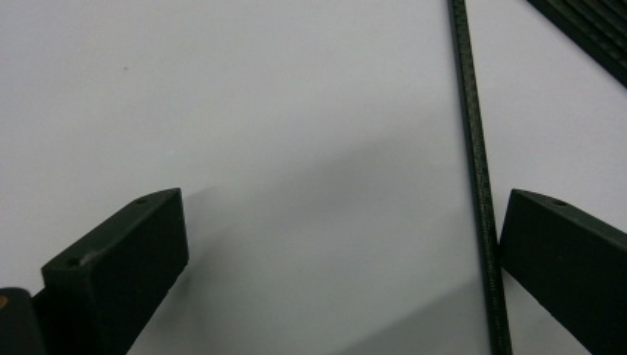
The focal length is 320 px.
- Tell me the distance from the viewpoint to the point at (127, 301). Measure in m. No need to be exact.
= 0.06
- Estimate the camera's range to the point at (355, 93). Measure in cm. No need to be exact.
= 12
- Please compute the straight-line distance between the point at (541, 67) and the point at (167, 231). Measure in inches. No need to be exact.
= 6
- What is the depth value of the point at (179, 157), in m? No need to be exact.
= 0.12
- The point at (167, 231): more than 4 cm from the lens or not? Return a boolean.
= true
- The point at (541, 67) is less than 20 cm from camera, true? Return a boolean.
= true
